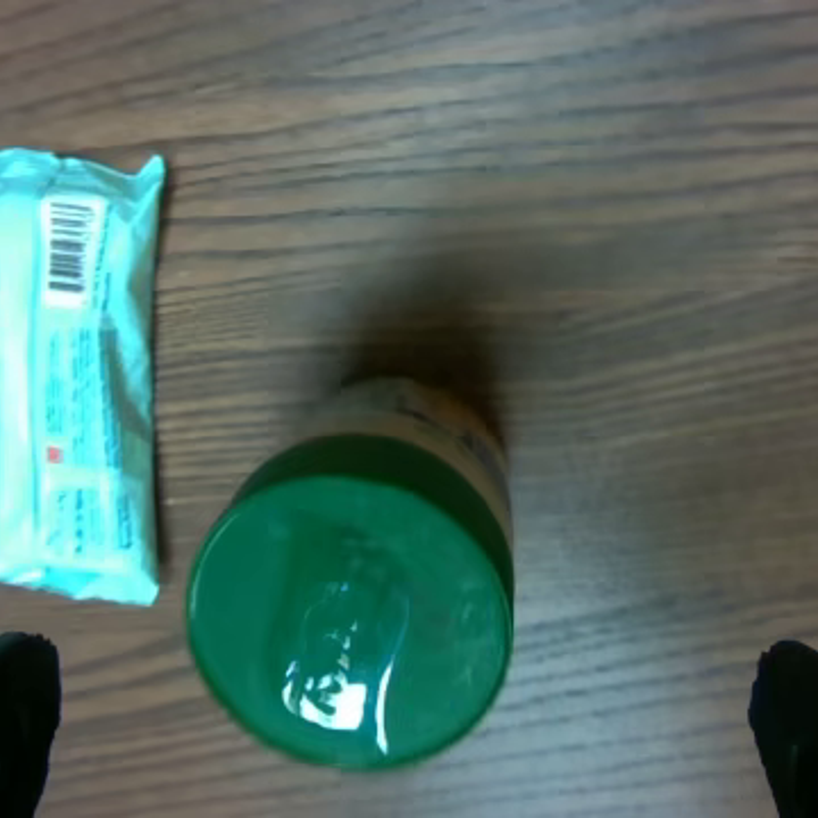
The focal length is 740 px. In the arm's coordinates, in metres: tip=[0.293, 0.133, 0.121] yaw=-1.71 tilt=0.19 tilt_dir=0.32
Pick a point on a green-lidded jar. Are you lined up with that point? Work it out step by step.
Green-lidded jar: at (351, 594)
Spot straight below the gripper: (427, 535)
Gap right in the picture ~ -0.014 m
Gap up in the picture ~ -0.013 m
Picture right, in the arm's axes = (cos(yaw), sin(yaw)) = (cos(-1.71), sin(-1.71)) = (-0.139, -0.990)
Picture up, in the arm's axes = (-sin(yaw), cos(yaw)) = (0.990, -0.139)
Move = gap right * picture right + gap up * picture up = -0.014 * (-0.139, -0.990) + (-0.013) * (0.990, -0.139) = (-0.011, 0.016) m
Goal = tip + move = (0.293, 0.133) + (-0.011, 0.016) = (0.282, 0.149) m
Distance to move = sqrt((-0.011)**2 + 0.016**2) = 0.019 m
Lined up (within 0.02 m)? 0.019 < 0.02, so yes
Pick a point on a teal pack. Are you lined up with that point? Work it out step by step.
Teal pack: at (17, 228)
Spot straight below the gripper: (427, 535)
Gap right in the picture ~ -0.116 m
Gap up in the picture ~ 0.053 m
Picture right, in the arm's axes = (cos(yaw), sin(yaw)) = (cos(-1.71), sin(-1.71)) = (-0.139, -0.990)
Picture up, in the arm's axes = (-sin(yaw), cos(yaw)) = (0.990, -0.139)
Move = gap right * picture right + gap up * picture up = -0.116 * (-0.139, -0.990) + 0.053 * (0.990, -0.139) = (0.069, 0.107) m
Goal = tip + move = (0.293, 0.133) + (0.069, 0.107) = (0.362, 0.240) m
Distance to move = sqrt(0.069**2 + 0.107**2) = 0.127 m
Lined up (within 0.02 m)? 0.127 >= 0.02, so no
